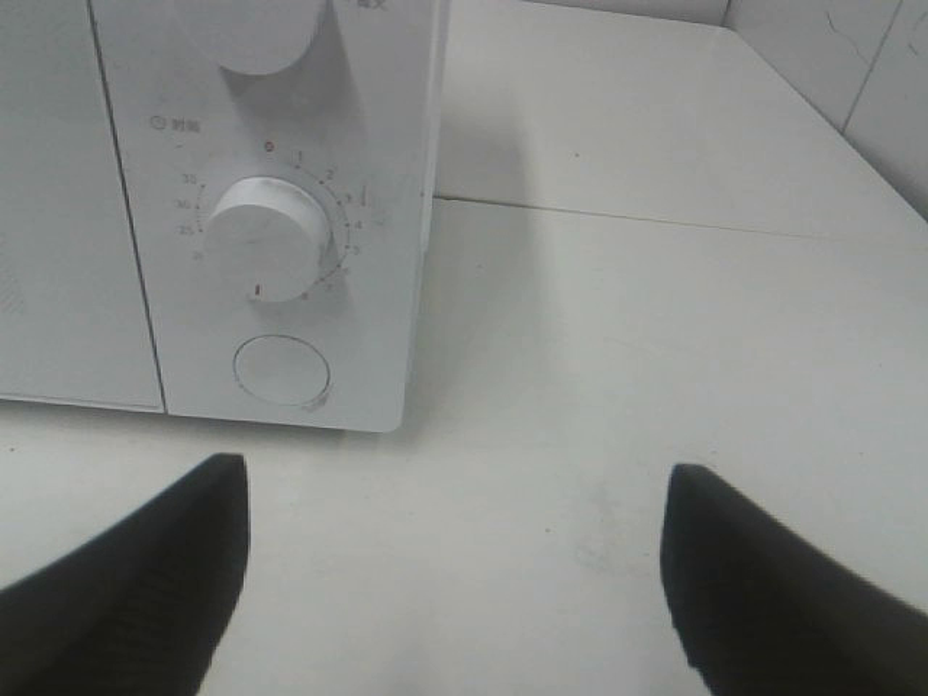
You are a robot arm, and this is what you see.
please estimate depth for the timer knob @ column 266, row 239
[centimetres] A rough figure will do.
22 cm
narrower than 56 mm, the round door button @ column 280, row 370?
yes
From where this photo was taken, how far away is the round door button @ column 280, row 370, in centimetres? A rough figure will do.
27 cm
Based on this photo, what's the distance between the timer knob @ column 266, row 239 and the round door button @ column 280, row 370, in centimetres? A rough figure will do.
7 cm
